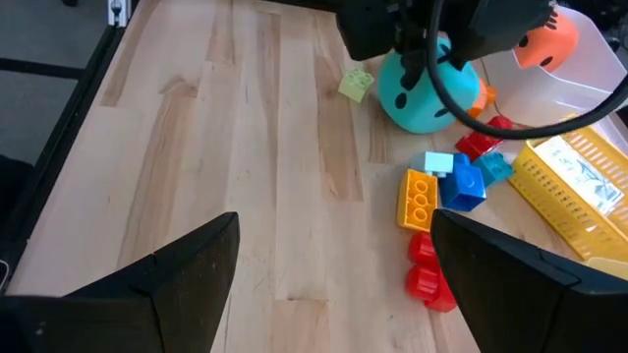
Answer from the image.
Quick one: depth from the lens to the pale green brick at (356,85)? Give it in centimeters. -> 39.1 cm
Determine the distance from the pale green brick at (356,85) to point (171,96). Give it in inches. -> 8.3 in
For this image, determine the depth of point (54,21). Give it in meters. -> 1.410 m
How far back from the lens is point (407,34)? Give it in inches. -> 10.5 in
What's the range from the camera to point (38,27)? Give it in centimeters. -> 137.2 cm
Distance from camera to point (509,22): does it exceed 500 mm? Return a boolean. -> False
